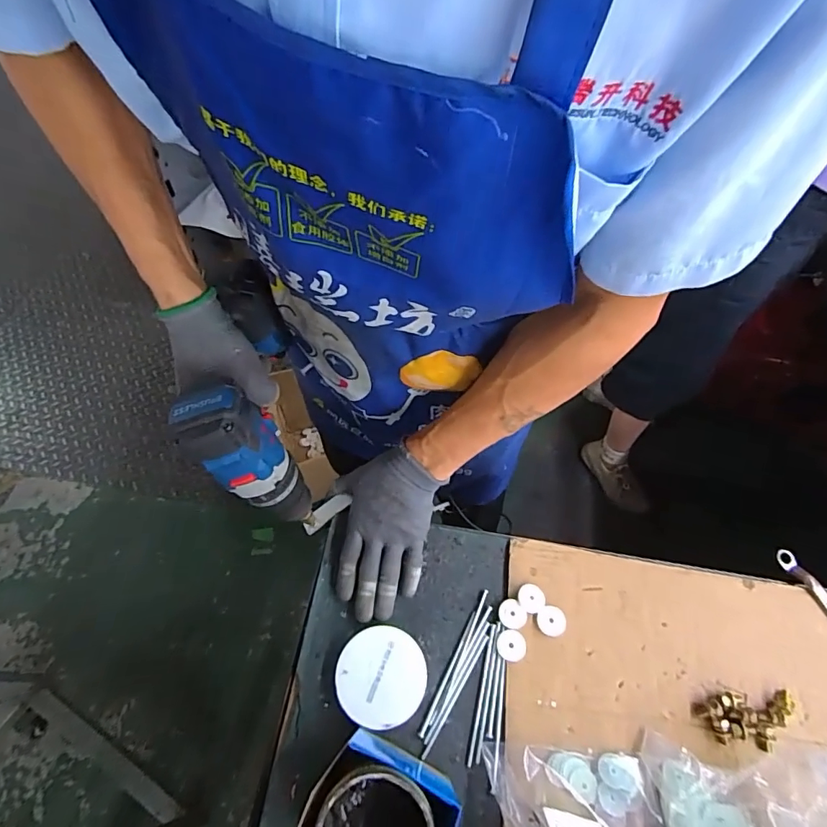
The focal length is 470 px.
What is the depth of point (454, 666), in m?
0.468
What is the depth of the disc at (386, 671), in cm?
45.3
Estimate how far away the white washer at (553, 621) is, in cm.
48.4
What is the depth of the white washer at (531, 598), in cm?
49.1
